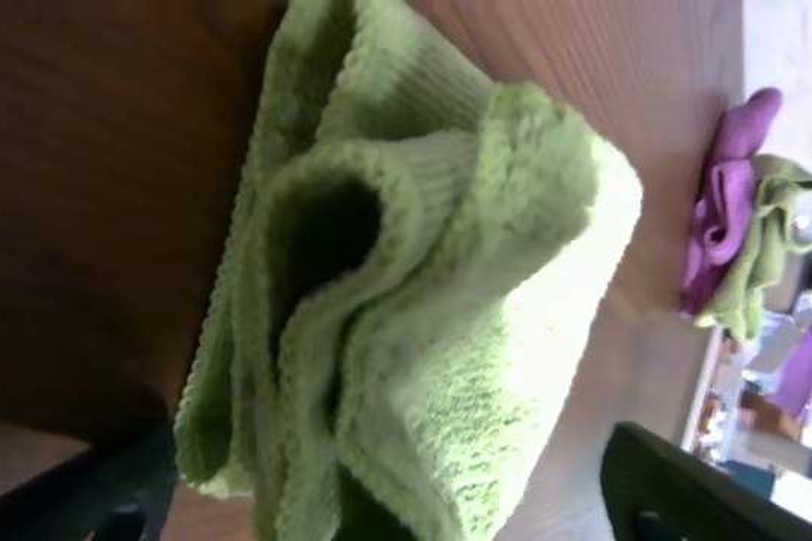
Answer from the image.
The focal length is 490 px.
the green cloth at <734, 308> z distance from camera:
52 centimetres
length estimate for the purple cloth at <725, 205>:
25 centimetres
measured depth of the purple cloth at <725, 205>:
49 centimetres
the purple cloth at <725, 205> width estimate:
5 centimetres
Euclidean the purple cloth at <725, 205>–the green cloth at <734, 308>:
12 centimetres
